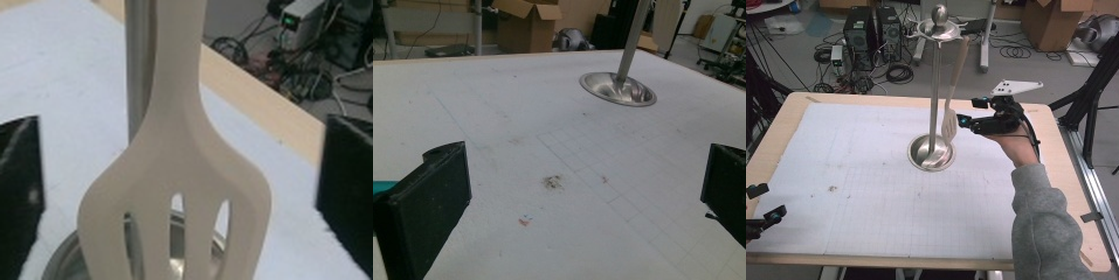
- The spot at column 96, row 131 or the spot at column 249, row 32, farther from camera?
- The spot at column 249, row 32
- What's the depth to the spot at column 343, row 262, in m?
- About 0.345 meters
- What's nearer the camera in this picture, the spot at column 241, row 216 or the spot at column 127, row 0?
- The spot at column 127, row 0
- Need depth of the spot at column 92, row 140 from the camera. Measure in m.
- About 0.416 meters
- If you measured straight from the spot at column 96, row 131 to the spot at column 127, row 0 with a ruler, what would you get, in m?
- About 0.283 meters
- Could you estimate how far the spot at column 77, row 131 is from the camera, in m?
- About 0.422 meters
